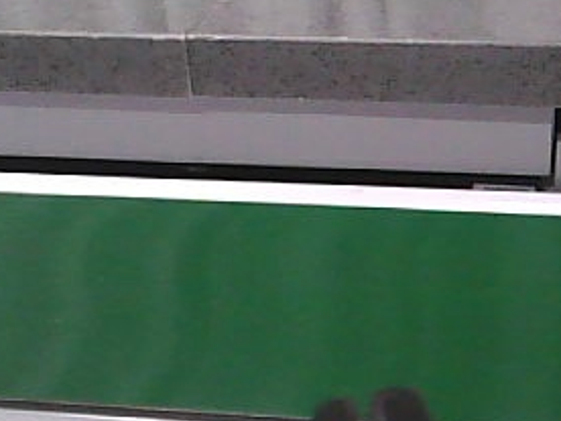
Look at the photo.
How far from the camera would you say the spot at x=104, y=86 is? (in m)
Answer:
0.632 m
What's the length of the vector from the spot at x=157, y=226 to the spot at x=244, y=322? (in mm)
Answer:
88 mm
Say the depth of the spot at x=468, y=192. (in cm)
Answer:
61.7 cm
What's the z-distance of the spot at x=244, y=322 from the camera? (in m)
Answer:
0.364 m
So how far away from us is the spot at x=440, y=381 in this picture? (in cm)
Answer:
32.6 cm
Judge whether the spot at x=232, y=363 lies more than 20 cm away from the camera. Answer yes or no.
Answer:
yes
